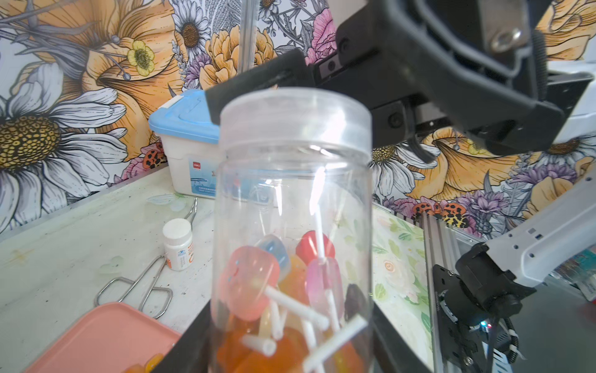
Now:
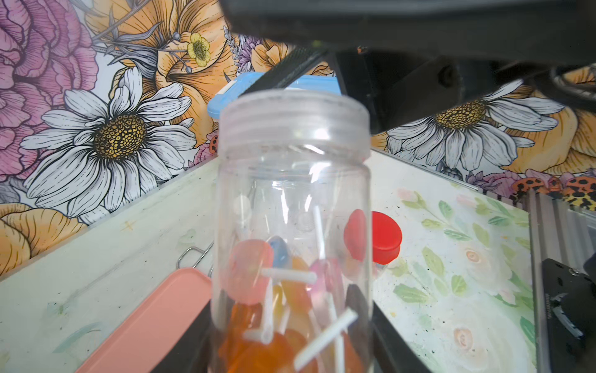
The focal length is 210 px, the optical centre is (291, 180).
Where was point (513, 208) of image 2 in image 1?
[414, 226]
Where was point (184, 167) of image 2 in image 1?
[109, 183]
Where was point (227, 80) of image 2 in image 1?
[172, 94]
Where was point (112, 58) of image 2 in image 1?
[23, 48]
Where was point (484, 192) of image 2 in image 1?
[395, 213]
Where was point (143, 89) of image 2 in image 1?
[64, 90]
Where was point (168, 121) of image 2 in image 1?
[92, 129]
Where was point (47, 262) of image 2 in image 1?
out of view
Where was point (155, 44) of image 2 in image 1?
[86, 43]
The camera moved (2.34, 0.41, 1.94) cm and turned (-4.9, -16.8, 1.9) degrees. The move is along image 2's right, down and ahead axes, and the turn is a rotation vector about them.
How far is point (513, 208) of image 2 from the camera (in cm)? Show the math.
In image 1: (414, 226)
Lens distortion: small
With the camera's turn undone = (414, 226) rotated by (4.9, 16.8, -1.9) degrees = (516, 211)
Shift in x = 516 - 513 = 3 px, too small to triangulate
Estimated depth ≈ 47.3 cm
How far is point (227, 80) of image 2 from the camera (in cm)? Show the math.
In image 1: (172, 94)
Lens distortion: small, but non-square pixels can throw off triangulation
Estimated depth ≈ 59.7 cm
